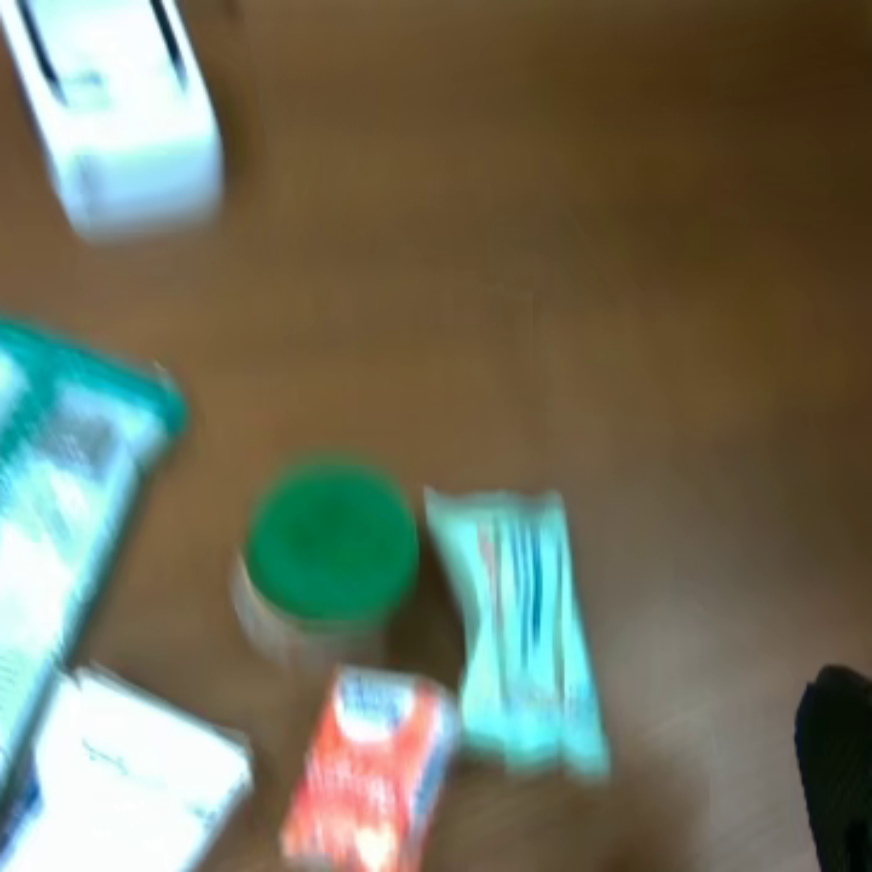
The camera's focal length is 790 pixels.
(1) Measure the width of the green round lid at pixel (333, 553) from the image. Report lengths in centimeters.
Solution: 6.5
(2) Which sits in front relative to the camera, the green round lid at pixel (333, 553) or the packet at pixel (500, 531)?
Solution: green round lid
